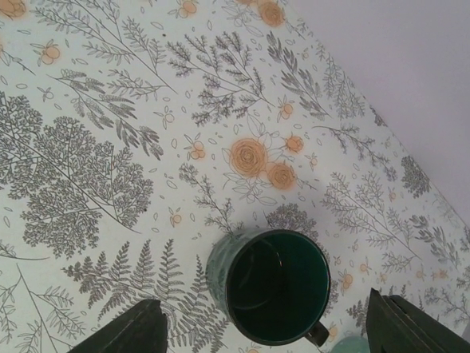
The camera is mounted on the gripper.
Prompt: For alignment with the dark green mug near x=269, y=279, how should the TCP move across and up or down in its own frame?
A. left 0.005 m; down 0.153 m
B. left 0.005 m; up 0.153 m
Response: A

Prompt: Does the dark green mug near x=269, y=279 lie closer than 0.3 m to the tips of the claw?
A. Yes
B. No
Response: A

